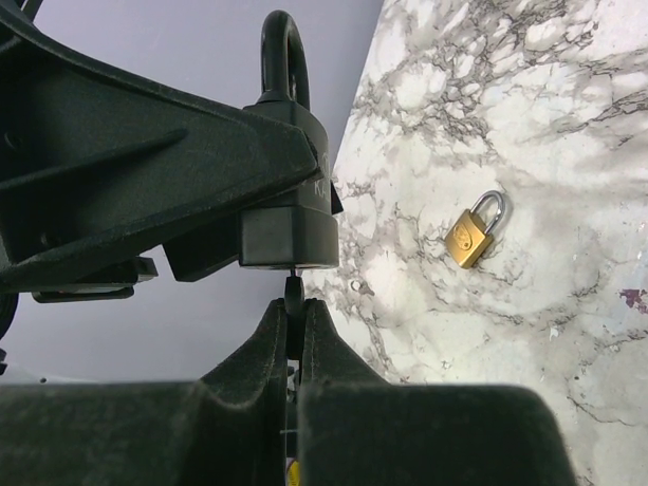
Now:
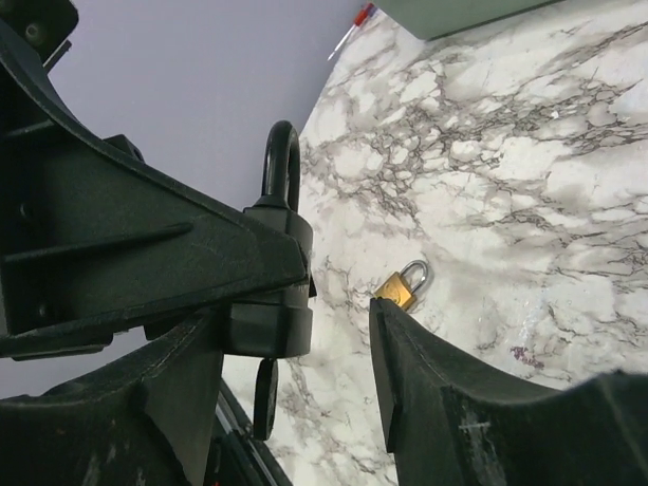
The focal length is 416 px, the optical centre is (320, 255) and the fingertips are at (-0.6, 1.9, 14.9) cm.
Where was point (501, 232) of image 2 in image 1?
[600, 134]
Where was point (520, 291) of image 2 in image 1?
[631, 210]
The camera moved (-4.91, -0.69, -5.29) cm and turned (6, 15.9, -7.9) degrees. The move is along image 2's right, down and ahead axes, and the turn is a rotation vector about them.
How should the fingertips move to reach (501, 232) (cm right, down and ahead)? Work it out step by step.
Match in image 1: (600, 134)
Lens distortion: small
Corrected for the turn = (600, 134) rotated by (-6, -15.9, 7.9) degrees = (461, 219)
Shift in x = 461 − 501 = -40 px
Pixels from centre = 461 − 320 = 141 px
Depth = (focal length × move right − pixels from centre × move ahead) / shift = (416 × (-4.91) − 141 × (-5.29)) / (-40) = (-2042.56 − (-745.89)) / (-40) = -1296.67 / (-40) = 32.4 cm
Right of the camera = (x − centre x) × depth / focal length = (501 − 320) × 32.4 / 416 = 14.1 cm
Down from the camera = (y − centre y) × depth / focal length = (232 − 255) × 32.4 / 416 = -1.8 cm
Offset = (right, down, depth) − fingertips = (14.1, -1.8, 32.4) − (-0.6, 1.9, 14.9) = (14.7, -3.7, 17.5) cm
If I closed now, would that point be between the fingertips? no
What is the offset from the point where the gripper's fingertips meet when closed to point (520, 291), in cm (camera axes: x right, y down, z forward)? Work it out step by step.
Match in image 1: (631, 210)
Lens distortion: small
Corrected for the turn = (631, 210) rotated by (-6, -15.9, 7.9) degrees = (479, 287)
Shift in x = 479 − 520 = -41 px
Pixels from centre = 479 − 320 = 159 px
Depth = (focal length × move right − pixels from centre × move ahead) / shift = (416 × (-4.91) − 159 × (-5.29)) / (-41) = (-2042.56 − (-841.11)) / (-41) = -1201.45 / (-41) = 29.3 cm
Right of the camera = (x − centre x) × depth / focal length = (520 − 320) × 29.3 / 416 = 14.1 cm
Down from the camera = (y − centre y) × depth / focal length = (291 − 255) × 29.3 / 416 = 2.5 cm
Offset = (right, down, depth) − fingertips = (14.1, 2.5, 29.3) − (-0.6, 1.9, 14.9) = (14.7, 0.6, 14.4) cm
If I closed now, would that point be between the fingertips? no
